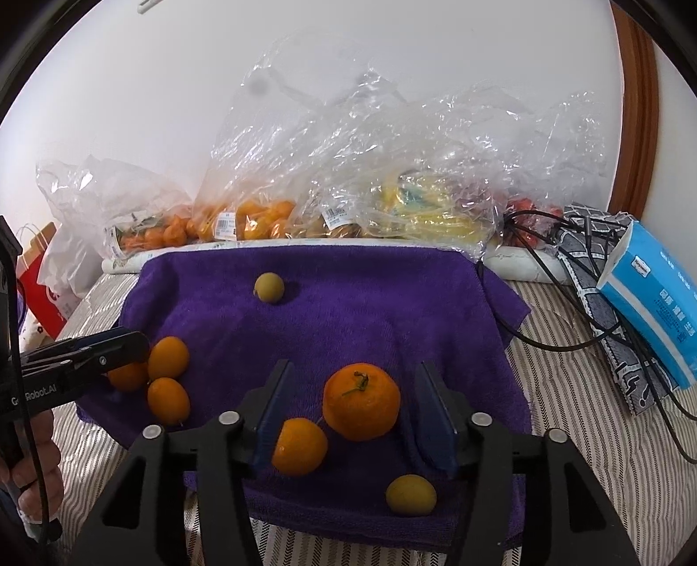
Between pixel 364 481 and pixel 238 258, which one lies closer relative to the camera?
pixel 364 481

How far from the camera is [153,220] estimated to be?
0.366 metres

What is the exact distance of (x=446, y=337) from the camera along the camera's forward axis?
0.185 m

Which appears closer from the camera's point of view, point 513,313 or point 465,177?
point 513,313

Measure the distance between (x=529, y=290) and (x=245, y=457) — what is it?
10.46 inches

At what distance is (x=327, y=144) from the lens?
29.6 cm

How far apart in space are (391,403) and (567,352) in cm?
16.2

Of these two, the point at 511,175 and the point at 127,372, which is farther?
the point at 511,175

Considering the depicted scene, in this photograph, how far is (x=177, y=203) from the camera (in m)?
0.387

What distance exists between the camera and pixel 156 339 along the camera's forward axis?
0.717 ft

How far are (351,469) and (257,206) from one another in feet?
1.026

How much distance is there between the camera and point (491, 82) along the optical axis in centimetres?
25.6

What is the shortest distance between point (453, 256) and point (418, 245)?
3.3 centimetres

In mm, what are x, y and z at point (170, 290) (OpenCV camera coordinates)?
(-199, 6, 257)

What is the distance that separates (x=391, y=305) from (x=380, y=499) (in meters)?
0.147

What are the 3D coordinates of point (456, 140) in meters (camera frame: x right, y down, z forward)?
(0.110, -0.148, 0.237)

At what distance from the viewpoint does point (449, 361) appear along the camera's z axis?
169 mm

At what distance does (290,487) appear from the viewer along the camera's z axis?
0.388ft

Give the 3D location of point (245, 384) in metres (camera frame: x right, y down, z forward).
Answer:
(-0.075, 0.072, 0.177)

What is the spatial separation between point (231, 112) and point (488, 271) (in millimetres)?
343

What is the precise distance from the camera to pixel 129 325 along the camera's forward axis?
203mm

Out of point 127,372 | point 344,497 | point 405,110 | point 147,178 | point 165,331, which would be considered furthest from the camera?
point 147,178

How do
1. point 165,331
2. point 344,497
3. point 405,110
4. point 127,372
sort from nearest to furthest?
point 344,497
point 127,372
point 165,331
point 405,110
